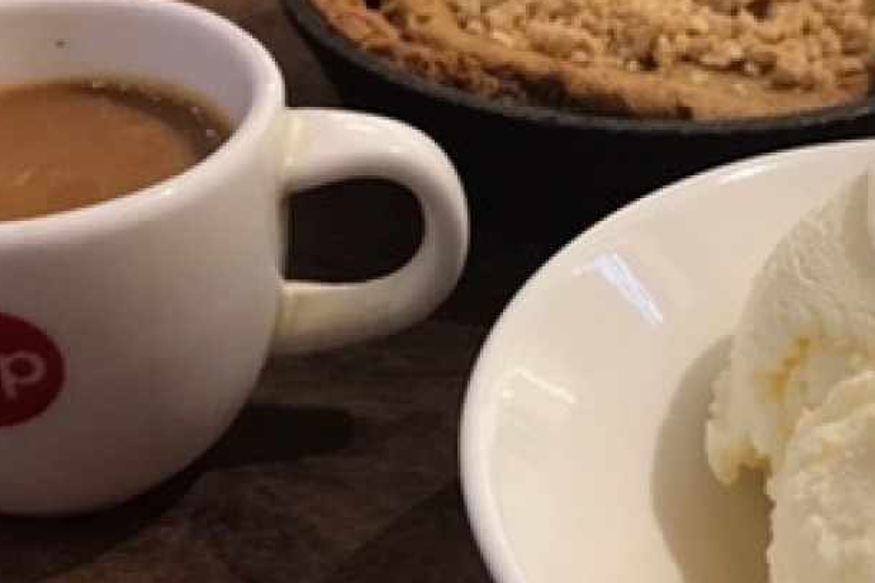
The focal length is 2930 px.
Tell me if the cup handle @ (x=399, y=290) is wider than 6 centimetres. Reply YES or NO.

NO

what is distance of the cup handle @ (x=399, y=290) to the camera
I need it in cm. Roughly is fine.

~49 centimetres

